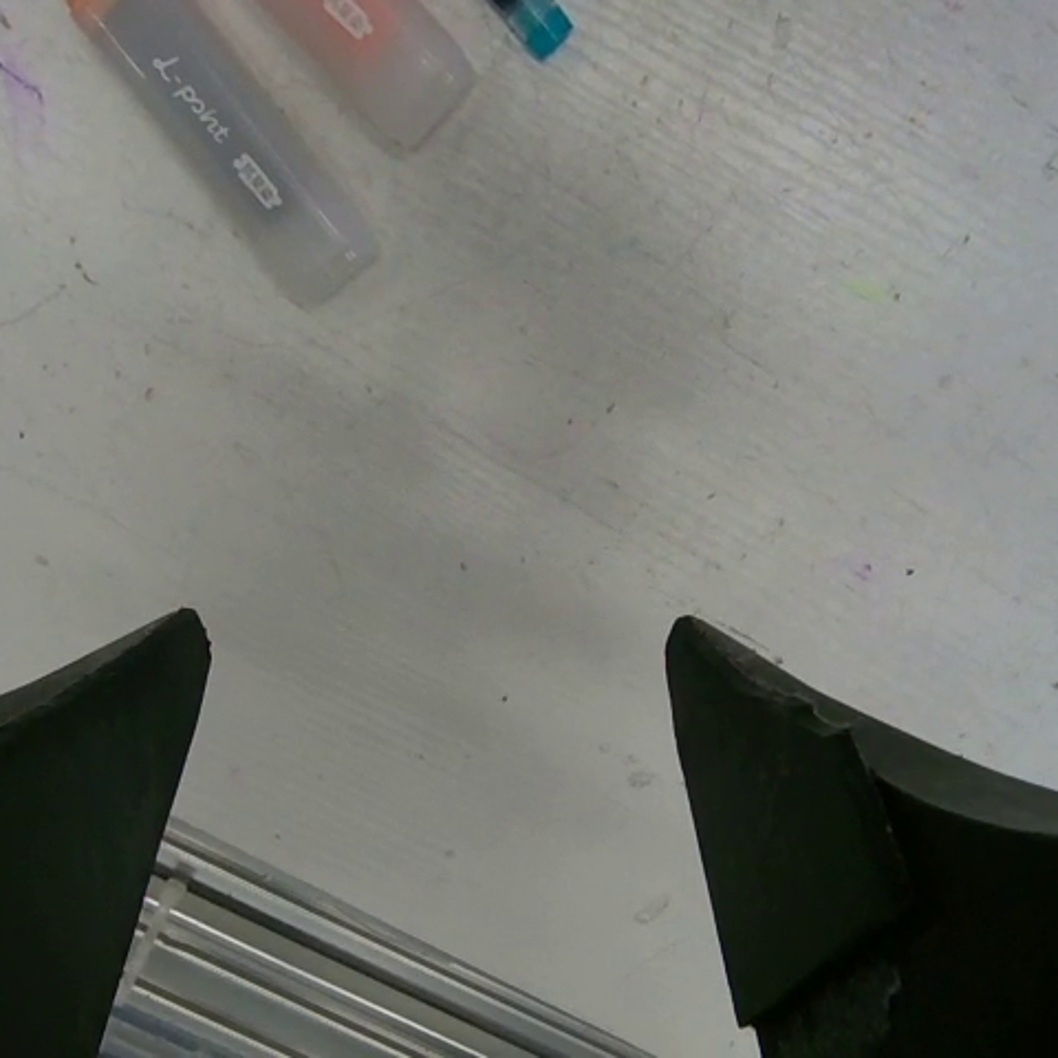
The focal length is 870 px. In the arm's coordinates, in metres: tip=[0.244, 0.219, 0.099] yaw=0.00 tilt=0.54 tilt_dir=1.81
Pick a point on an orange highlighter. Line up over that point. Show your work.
Orange highlighter: at (389, 56)
Spot straight below the gripper: (491, 490)
Error right in the image ≈ -0.021 m
Error up in the image ≈ 0.099 m
Image right, in the arm's axes = (cos(yaw), sin(yaw)) = (cos(0.00), sin(0.00)) = (1.000, 0.000)
Image up, in the arm's axes = (-sin(yaw), cos(yaw)) = (0.000, 1.000)
Move = error right · image right + error up · image up = -0.021 · (1.000, 0.000) + 0.099 · (0.000, 1.000) = (-0.021, 0.099) m
Target = tip + move = (0.244, 0.219) + (-0.021, 0.099) = (0.223, 0.318) m
Distance to move = √((-0.021)² + 0.099²) = 0.101 m
Lined up to begin with (within 0.02 m)? 0.101 ≥ 0.02, so no
